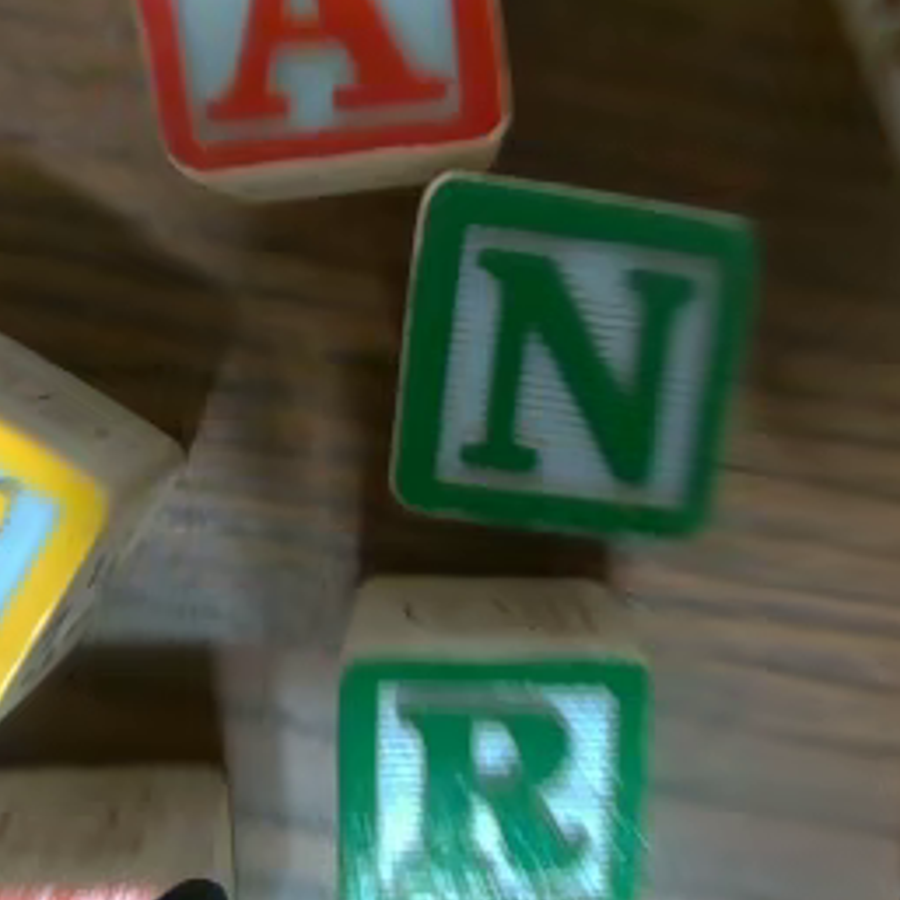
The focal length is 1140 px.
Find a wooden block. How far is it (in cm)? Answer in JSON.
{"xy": [320, 22], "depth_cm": 9.4}
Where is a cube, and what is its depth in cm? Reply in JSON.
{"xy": [579, 320], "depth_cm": 10.1}
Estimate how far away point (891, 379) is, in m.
0.136
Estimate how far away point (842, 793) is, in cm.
14.8
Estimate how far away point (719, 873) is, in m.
0.149
